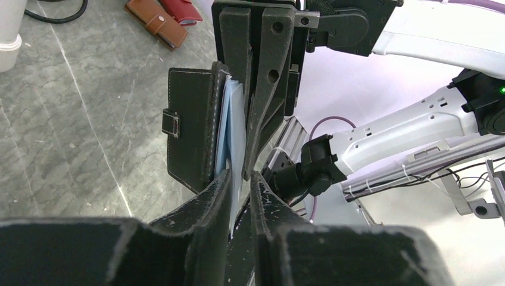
Q1. Would getting the brown wallet to the card holder at column 192, row 114 involve moving it closer to the camera or farther from the camera?
A) closer
B) farther
A1. A) closer

Q2. To land on the brown wallet, should the card holder at column 192, row 114 move up or down on screen?
A) down
B) up
A2. B) up

Q3. Does the brown wallet need to be pushed right or left to be horizontally centred in the photo?
A) right
B) left
A3. A) right

